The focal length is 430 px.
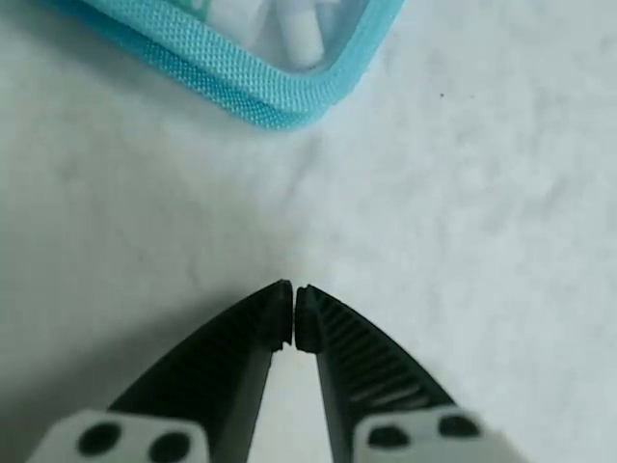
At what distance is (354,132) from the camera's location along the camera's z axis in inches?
7.34

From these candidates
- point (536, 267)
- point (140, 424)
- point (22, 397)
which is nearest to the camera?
point (140, 424)

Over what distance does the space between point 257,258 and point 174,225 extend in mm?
34

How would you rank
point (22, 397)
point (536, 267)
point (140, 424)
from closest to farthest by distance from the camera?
1. point (140, 424)
2. point (22, 397)
3. point (536, 267)

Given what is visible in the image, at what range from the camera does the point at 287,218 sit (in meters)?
0.18

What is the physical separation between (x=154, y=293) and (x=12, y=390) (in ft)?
0.18

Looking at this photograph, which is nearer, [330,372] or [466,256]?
[330,372]

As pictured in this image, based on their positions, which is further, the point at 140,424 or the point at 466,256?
the point at 466,256

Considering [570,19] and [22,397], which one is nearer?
[22,397]

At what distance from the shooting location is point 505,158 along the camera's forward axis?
20.1 cm

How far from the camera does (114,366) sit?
6.16 inches

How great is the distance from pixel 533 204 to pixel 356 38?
4.34 inches

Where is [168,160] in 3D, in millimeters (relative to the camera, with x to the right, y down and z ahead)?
(-57, -27, 166)

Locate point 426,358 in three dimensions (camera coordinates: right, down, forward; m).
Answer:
(0.046, 0.053, 0.184)

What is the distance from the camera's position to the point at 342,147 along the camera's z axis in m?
0.18

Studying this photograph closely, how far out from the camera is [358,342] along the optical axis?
0.11 metres

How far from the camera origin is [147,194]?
163 millimetres

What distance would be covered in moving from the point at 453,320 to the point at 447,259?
26 millimetres

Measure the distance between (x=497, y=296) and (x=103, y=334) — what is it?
0.528ft

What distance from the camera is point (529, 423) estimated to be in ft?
0.62

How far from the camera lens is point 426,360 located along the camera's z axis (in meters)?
0.18

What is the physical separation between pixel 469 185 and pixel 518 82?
0.06 metres

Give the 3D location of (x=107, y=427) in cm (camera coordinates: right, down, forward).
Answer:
(-3.7, 3.4, 7.7)
